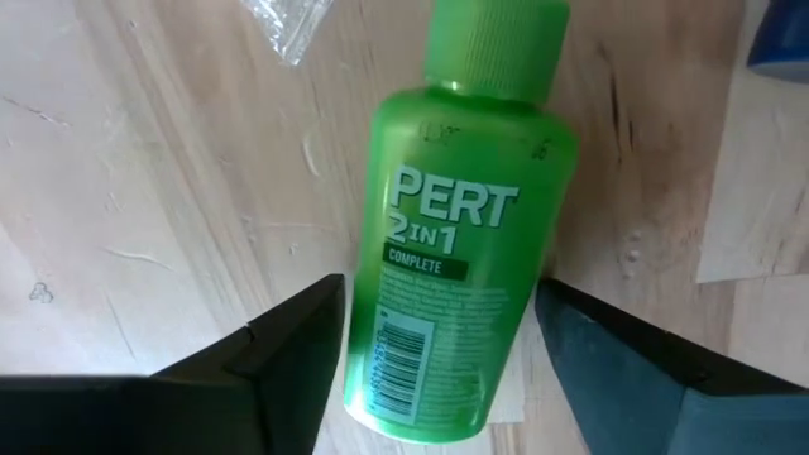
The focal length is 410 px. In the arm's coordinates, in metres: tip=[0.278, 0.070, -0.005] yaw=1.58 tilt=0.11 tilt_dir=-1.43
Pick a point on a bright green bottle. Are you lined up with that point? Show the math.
Bright green bottle: at (455, 240)
Spot straight below the gripper: (445, 303)
Offset right in the image ≈ 0.002 m
Offset up in the image ≈ 0.029 m
Image right, in the arm's axes = (cos(yaw), sin(yaw)) = (cos(1.58), sin(1.58)) = (-0.009, 1.000)
Image up, in the arm's axes = (-sin(yaw), cos(yaw)) = (-1.000, -0.009)
Move = offset right * image right + offset up * image up = 0.002 * (-0.009, 1.000) + 0.029 * (-1.000, -0.009) = (-0.029, 0.002) m
Goal = tip + move = (0.278, 0.070) + (-0.029, 0.002) = (0.249, 0.072) m
Length of the move = sqrt((-0.029)^2 + 0.002^2) = 0.029 m
Lined up (within 0.02 m)? 0.029 >= 0.02, so no
